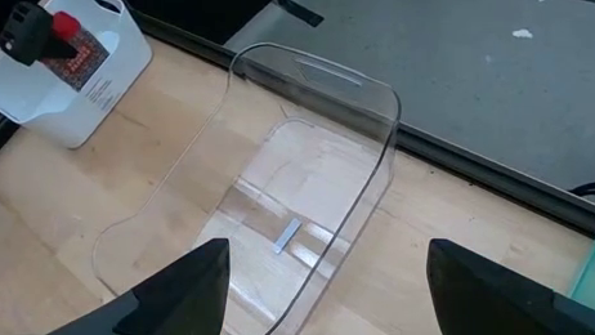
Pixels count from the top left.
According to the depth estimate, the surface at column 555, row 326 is 0.06 metres from the camera.
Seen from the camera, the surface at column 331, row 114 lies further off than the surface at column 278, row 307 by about 0.06 metres.
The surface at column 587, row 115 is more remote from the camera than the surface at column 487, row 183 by 0.86 metres.
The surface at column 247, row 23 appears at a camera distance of 1.77 metres.
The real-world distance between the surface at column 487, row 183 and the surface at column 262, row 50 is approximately 0.24 metres.
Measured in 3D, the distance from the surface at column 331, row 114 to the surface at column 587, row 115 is 1.14 metres.
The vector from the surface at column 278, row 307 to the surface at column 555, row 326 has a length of 0.35 metres.
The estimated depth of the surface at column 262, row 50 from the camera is 0.40 metres.
